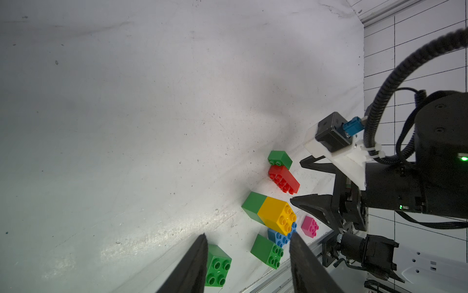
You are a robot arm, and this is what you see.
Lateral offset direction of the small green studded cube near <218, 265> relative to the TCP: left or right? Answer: Left.
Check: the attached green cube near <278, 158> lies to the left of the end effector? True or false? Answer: False.
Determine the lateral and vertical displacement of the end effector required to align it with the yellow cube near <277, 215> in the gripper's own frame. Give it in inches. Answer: Right: 1.9 inches and down: 3.5 inches.
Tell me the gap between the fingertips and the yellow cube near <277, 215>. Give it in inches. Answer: Around 5.6 inches.
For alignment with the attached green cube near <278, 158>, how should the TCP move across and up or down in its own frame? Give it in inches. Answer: Right: 2.6 inches and down: 2.5 inches.
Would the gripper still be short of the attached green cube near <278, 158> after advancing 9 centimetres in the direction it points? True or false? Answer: True.
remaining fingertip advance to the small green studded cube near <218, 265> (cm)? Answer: Around 5.8 centimetres.
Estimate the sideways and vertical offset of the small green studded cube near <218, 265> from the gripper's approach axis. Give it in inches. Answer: Left: 1.1 inches and down: 4.9 inches.
